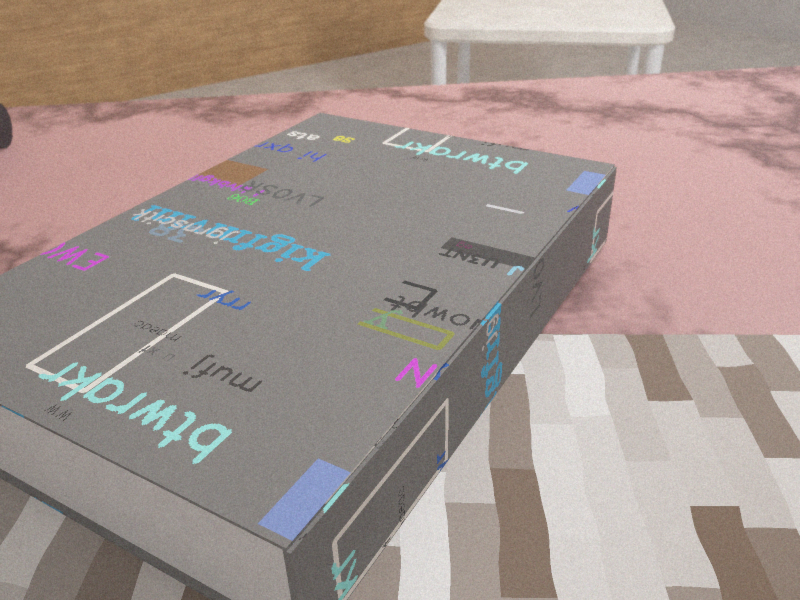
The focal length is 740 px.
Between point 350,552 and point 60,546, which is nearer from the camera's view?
point 350,552

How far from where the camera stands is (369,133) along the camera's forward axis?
1.115 ft

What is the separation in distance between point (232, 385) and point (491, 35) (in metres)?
1.235

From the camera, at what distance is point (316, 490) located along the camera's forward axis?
0.518ft

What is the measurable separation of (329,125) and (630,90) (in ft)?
0.828

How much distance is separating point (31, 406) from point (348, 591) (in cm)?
9.1

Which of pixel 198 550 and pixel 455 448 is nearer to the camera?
pixel 198 550

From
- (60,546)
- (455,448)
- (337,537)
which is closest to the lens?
(337,537)

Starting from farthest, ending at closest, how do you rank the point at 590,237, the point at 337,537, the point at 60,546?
1. the point at 590,237
2. the point at 60,546
3. the point at 337,537

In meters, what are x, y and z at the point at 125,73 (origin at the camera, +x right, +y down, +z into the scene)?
(-0.916, -0.756, 2.461)

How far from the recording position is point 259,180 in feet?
0.977

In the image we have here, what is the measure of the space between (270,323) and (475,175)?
122mm

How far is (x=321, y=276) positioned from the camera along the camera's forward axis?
0.233 metres

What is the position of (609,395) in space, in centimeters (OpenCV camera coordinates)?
(6.7, 3.0, 23.5)

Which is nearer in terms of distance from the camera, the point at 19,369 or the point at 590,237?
the point at 19,369

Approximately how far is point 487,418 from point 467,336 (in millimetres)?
37

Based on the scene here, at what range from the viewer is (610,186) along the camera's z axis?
30.1 centimetres

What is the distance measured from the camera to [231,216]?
271 mm

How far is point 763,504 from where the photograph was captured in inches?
7.74

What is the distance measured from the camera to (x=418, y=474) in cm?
19.5

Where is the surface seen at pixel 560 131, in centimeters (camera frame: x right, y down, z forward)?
(9.6, -10.1, 44.2)

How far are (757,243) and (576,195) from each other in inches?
3.91

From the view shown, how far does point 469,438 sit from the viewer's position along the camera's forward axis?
22.1cm
